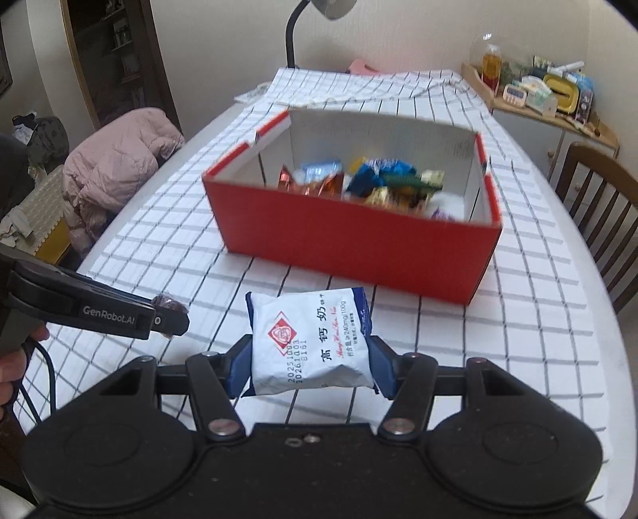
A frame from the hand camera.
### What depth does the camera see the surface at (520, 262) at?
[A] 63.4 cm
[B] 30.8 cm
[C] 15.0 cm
B

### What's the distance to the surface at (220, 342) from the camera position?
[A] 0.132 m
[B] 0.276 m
B

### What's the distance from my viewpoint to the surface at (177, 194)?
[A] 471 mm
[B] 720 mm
A

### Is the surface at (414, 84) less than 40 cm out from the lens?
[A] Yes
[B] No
B

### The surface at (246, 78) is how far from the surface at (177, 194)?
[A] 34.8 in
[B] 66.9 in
A

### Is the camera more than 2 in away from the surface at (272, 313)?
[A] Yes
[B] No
A

